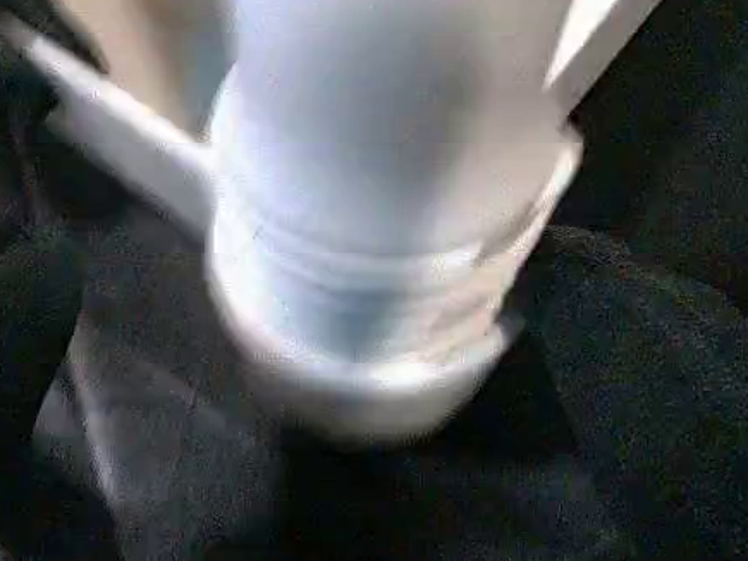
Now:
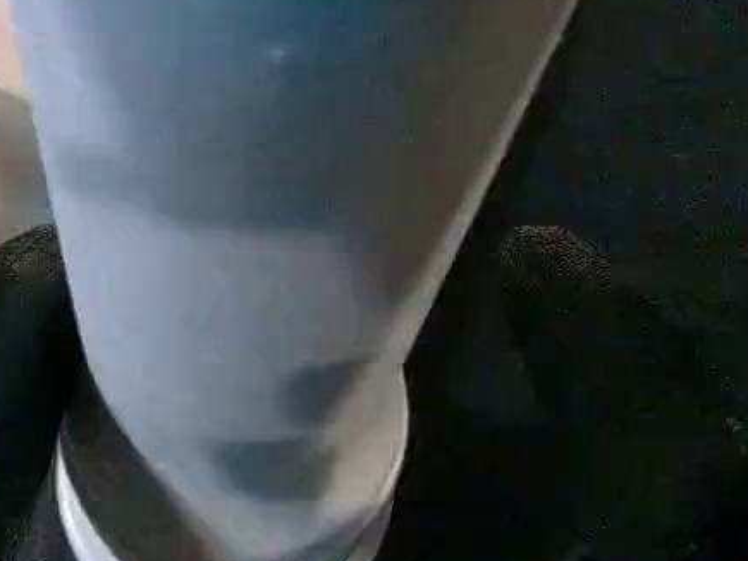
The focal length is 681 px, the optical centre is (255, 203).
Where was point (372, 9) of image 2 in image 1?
out of view
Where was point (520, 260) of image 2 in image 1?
on the gripper
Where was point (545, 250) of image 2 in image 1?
on the gripper
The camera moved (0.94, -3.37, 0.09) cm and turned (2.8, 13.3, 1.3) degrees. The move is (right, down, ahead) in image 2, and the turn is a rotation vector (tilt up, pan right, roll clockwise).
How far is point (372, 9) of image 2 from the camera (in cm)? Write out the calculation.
Same point in image 1: out of view, so can't triangulate
Depth by eye ~ 4.0 cm
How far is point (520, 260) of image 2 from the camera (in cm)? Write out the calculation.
Same point in image 1: it moves with the camera, so can't triangulate
Depth by eye ~ 9.2 cm
